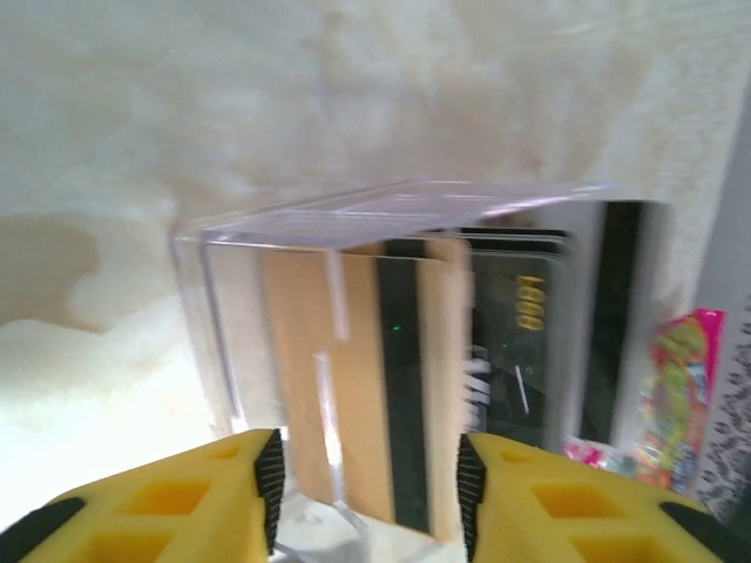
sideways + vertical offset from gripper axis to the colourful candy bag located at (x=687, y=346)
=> 26 centimeters to the right, 14 centimeters down
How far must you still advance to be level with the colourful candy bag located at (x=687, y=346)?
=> approximately 25 centimeters
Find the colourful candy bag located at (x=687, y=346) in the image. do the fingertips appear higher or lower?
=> lower
